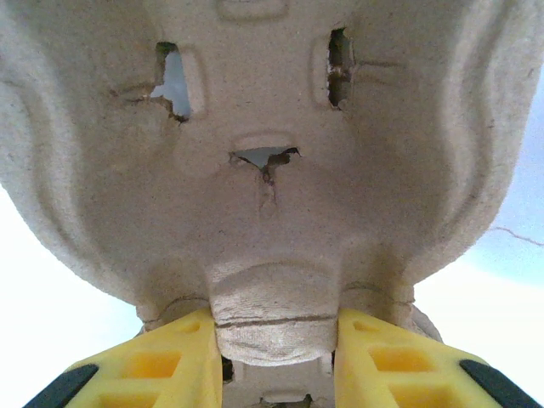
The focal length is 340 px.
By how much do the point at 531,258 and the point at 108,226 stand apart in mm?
198

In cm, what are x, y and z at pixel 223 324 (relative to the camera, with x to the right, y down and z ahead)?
(-1.2, 2.9, 8.1)

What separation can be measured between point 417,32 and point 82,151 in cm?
7.2

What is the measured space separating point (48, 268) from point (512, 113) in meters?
0.157

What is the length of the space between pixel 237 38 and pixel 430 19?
44 millimetres

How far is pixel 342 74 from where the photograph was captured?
92mm

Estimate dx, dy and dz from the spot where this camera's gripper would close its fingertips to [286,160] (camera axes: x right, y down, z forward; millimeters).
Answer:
(2, -47, 2)

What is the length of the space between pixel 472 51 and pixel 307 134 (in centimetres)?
4.4

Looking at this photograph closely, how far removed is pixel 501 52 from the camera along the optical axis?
58mm

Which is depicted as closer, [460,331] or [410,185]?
[410,185]

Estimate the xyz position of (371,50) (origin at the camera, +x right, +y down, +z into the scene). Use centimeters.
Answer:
(2.4, -3.6, 7.9)

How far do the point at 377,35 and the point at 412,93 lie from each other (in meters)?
0.016

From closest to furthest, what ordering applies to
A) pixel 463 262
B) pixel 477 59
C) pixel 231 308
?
1. pixel 477 59
2. pixel 231 308
3. pixel 463 262

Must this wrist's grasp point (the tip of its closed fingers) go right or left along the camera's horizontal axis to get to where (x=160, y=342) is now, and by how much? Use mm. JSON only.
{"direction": "left", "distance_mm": 26}

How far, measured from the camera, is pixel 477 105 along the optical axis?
0.207 ft

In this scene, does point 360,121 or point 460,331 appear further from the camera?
point 460,331

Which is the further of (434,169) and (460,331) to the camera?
(460,331)

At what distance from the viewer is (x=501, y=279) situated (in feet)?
0.571

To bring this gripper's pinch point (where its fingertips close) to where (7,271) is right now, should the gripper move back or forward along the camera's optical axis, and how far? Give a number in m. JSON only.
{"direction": "forward", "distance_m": 0.035}

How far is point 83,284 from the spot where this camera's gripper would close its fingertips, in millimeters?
90

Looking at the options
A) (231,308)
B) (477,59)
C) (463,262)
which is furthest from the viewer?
(463,262)

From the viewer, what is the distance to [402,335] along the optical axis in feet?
0.242

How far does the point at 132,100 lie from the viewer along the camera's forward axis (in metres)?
0.080

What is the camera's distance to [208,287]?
80mm

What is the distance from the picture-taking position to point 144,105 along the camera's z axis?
82 millimetres

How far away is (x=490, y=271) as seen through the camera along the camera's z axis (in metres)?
0.171

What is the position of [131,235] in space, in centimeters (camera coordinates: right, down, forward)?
(-3.4, 0.8, 8.1)
